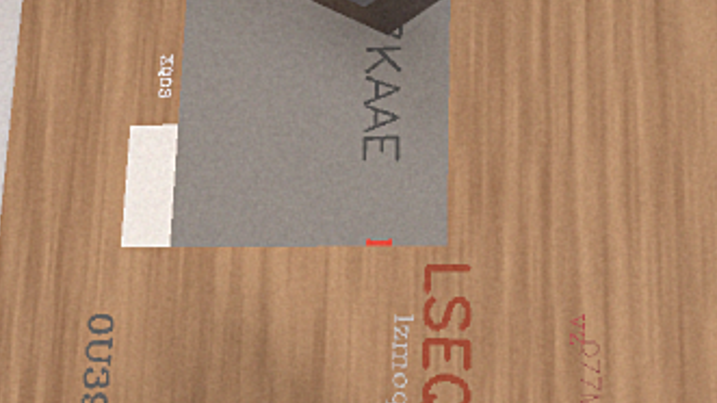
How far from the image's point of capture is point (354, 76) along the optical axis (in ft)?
0.744

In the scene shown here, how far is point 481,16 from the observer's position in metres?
0.220

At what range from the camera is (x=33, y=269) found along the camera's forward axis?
0.799 feet

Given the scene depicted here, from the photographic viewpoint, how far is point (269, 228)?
227 millimetres

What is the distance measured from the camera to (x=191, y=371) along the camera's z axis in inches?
8.95
